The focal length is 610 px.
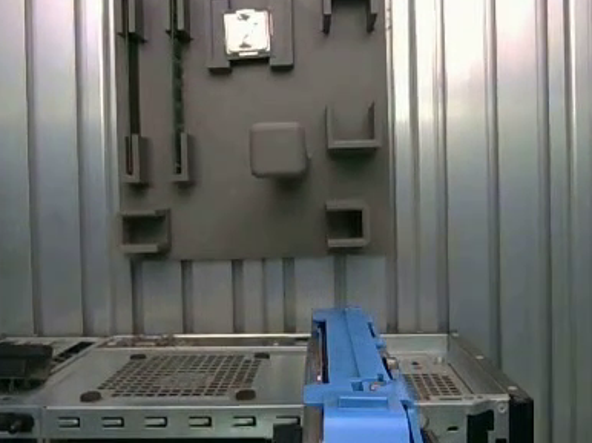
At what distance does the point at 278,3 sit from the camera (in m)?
0.452

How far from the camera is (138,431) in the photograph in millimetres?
303

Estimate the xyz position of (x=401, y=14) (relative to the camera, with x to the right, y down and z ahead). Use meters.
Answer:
(0.082, -0.160, 0.466)

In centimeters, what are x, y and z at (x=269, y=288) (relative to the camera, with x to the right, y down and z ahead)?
(-2.1, 5.2, 47.2)

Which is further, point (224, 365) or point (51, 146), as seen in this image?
point (51, 146)

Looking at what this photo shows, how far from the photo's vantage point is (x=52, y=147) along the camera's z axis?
0.480 m

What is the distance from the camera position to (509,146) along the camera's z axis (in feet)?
1.525

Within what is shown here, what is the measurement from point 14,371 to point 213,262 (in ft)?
0.585

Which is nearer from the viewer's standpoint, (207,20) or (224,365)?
(224,365)

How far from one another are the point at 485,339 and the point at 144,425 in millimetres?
277

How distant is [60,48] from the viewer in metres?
0.478

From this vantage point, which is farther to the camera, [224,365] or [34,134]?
[34,134]

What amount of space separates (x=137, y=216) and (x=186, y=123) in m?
0.081

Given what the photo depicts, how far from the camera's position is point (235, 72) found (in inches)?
18.11

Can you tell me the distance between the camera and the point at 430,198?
1.532 feet

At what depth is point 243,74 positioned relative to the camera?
1.509 feet

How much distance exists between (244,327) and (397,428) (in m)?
0.361
